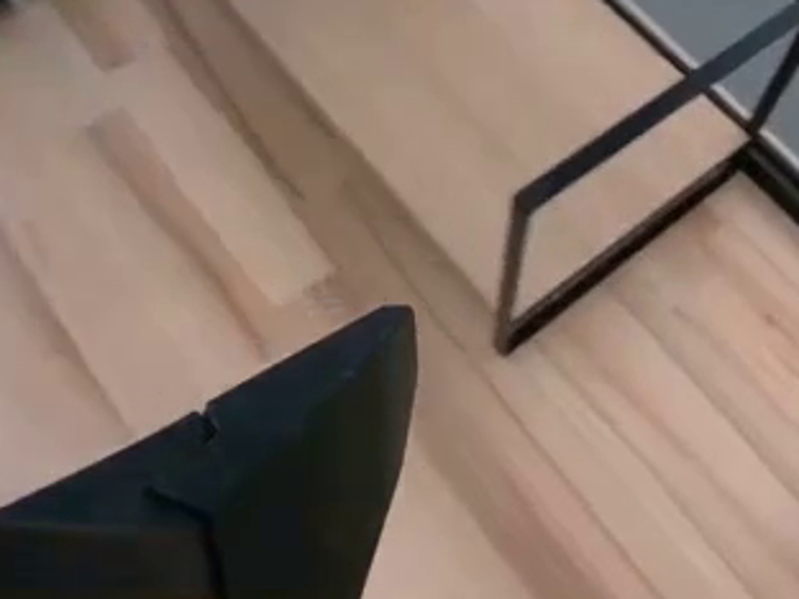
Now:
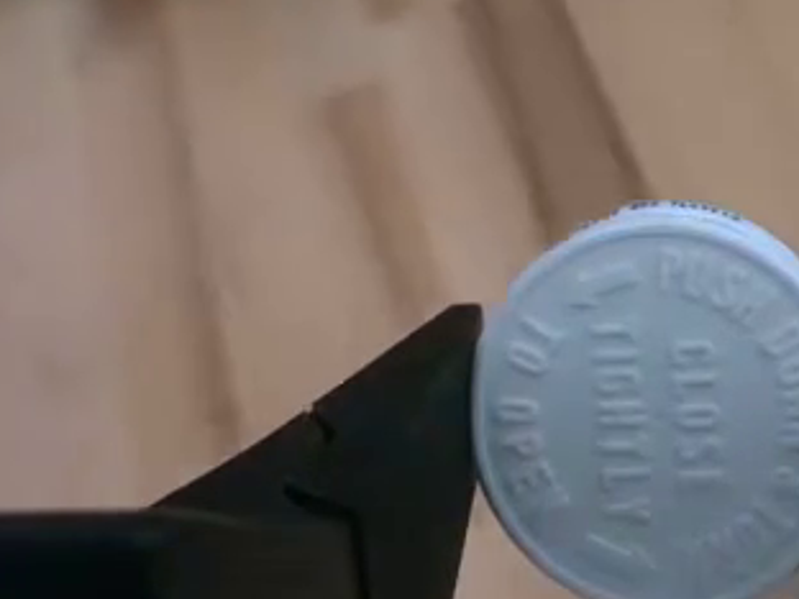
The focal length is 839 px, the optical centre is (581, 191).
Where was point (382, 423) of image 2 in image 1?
on the gripper
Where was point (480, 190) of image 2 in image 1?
[219, 160]
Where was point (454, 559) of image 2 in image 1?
on the gripper
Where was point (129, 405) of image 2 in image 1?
out of view
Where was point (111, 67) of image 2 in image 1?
out of view
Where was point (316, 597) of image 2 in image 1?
on the gripper
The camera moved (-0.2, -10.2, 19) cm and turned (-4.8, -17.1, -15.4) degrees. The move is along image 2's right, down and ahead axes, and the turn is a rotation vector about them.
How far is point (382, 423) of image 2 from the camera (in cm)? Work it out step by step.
Match in image 1: it moves with the camera, so can't triangulate
Estimated depth ~ 7.2 cm
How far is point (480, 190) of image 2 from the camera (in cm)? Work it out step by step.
Match in image 1: (219, 160)
Lens distortion: small
Without the rotation = (219, 160) rotated by (4.8, 17.1, 15.4) degrees = (513, 38)
Parallax in y = 38 - 190 = -152 px
Pixels from centre = 38 - 191 = -153 px
Depth = (focal length * move down - pixels from centre * move ahead) / parallax = (839 * (-10.2) - (-153) * 19) / (-152) = (-8557.8 - (-2907)) / (-152) = -5650.8 / (-152) = 37.2 cm
